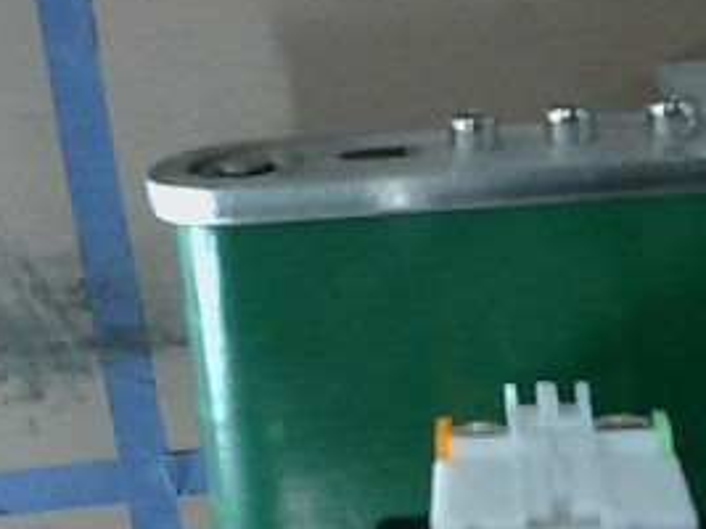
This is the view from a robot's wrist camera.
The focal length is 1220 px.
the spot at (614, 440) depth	16.0 cm
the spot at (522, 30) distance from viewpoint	23.1 cm
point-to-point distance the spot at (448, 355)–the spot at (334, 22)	8.4 cm
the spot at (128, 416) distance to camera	26.4 cm
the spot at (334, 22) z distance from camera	23.3 cm
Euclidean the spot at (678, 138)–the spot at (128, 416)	14.0 cm
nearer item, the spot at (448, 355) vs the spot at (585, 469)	the spot at (585, 469)
